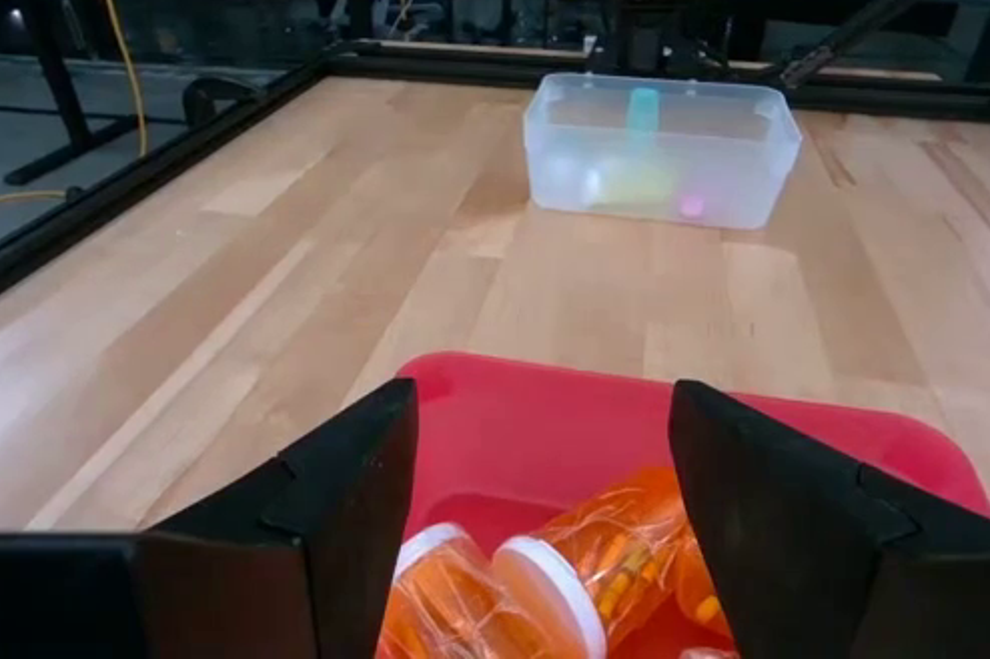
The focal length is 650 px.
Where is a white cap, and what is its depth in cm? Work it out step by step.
Position in the image: (536, 571)
Opposite edges: (535, 619), (577, 577)
Size in the image = sqrt((577 - 535)^2 + (619 - 577)^2) = 59 px
Physical size: about 1.6 cm
Distance from the camera = focal length * physical size / size in the image = 650 * 1.6 / 59 = 17.6 cm
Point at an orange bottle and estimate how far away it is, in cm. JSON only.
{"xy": [451, 617], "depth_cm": 18.0}
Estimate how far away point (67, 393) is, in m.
0.315
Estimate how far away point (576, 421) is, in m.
0.240
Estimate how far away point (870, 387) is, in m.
0.322
